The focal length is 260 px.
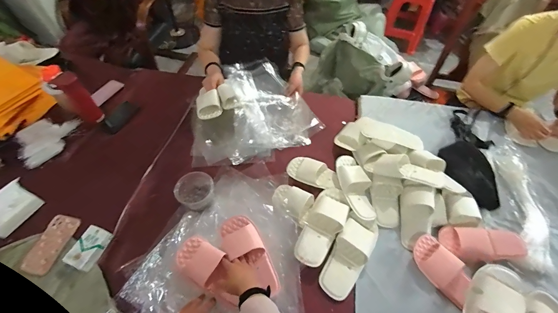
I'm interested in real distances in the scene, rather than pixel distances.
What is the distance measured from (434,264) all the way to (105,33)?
1.997 metres

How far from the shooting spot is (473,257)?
2.355ft

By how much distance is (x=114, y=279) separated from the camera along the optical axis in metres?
0.674

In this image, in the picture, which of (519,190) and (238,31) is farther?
(238,31)

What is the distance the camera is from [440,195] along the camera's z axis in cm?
79.3

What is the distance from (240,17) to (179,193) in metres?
0.746

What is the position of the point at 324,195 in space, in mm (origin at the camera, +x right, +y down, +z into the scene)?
(148, 126, 837)

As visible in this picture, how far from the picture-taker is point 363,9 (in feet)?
6.783

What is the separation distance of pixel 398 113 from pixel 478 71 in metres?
0.358

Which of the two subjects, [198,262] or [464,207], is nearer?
[198,262]

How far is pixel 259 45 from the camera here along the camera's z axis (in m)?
1.102

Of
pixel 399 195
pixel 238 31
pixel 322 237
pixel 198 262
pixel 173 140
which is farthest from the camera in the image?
pixel 238 31

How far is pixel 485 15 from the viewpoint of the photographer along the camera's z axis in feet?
3.887

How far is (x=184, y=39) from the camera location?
208.2 centimetres

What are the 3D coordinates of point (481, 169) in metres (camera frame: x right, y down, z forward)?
(0.684, 0.043, 0.866)

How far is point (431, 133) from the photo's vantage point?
3.241 feet

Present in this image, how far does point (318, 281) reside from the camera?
0.704 metres

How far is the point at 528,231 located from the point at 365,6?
6.331ft

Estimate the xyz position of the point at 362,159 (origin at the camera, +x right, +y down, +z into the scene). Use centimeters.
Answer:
(29.4, 1.0, 90.3)

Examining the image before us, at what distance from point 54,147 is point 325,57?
130.7cm

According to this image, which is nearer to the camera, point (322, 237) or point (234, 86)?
point (322, 237)

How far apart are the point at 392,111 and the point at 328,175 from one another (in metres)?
0.414

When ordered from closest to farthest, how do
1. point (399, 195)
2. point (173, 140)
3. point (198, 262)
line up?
point (198, 262) < point (399, 195) < point (173, 140)
